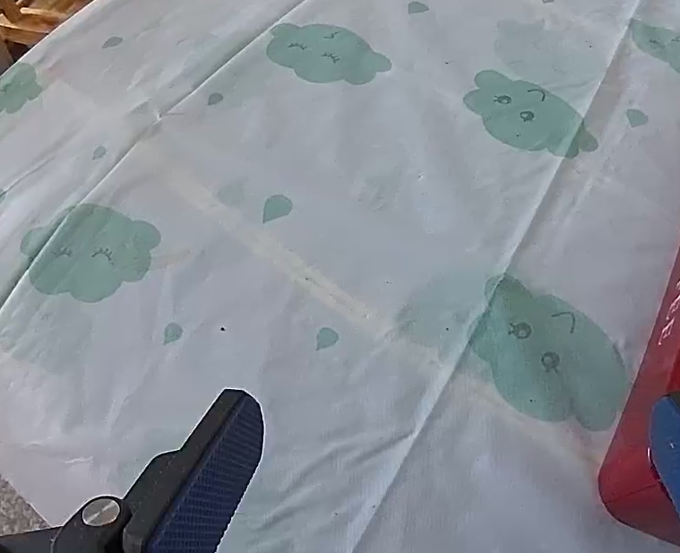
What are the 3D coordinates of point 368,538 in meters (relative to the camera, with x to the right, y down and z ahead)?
(0.006, 0.079, 0.155)

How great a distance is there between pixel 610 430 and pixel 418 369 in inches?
2.66

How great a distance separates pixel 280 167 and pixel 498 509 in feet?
0.512

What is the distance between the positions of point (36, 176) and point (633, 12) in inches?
13.71

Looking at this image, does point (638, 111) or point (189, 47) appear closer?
point (638, 111)

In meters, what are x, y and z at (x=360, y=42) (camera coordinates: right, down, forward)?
(0.007, -0.119, 0.267)

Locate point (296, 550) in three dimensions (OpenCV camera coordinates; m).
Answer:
(-0.017, 0.083, 0.155)

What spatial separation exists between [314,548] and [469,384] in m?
0.073

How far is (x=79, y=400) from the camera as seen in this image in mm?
185

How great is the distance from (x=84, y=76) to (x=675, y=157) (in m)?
0.312

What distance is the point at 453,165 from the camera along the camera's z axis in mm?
221

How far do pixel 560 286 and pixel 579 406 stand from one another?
4.6 centimetres

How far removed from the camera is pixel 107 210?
0.740ft

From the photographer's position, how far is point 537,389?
0.172 metres

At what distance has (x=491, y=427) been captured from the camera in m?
0.167

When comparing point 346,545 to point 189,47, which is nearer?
point 346,545

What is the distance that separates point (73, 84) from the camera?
273 mm

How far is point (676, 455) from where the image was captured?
0.282ft

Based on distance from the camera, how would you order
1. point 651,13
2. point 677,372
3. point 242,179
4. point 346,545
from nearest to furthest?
point 677,372
point 346,545
point 242,179
point 651,13

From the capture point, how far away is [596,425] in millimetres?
163

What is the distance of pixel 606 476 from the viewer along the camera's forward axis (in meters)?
0.147

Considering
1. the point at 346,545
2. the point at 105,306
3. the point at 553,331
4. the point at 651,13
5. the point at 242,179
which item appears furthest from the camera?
the point at 651,13

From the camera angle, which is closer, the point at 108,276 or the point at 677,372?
the point at 677,372
